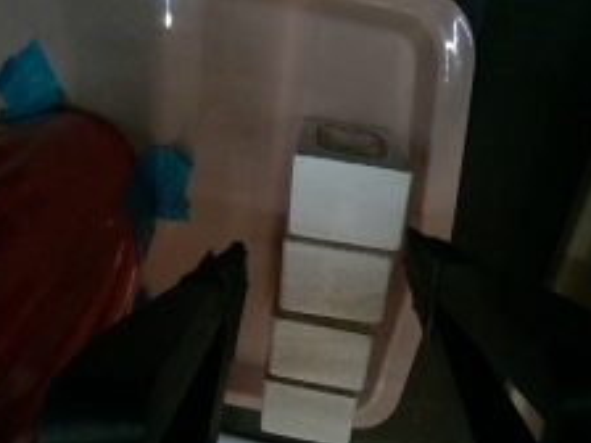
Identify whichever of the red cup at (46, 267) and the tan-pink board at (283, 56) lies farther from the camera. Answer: The tan-pink board.
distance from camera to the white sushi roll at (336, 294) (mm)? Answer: 142 mm.
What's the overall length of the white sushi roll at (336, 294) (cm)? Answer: 3.5 cm.
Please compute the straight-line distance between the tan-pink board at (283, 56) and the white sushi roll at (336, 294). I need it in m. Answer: 0.067 m.
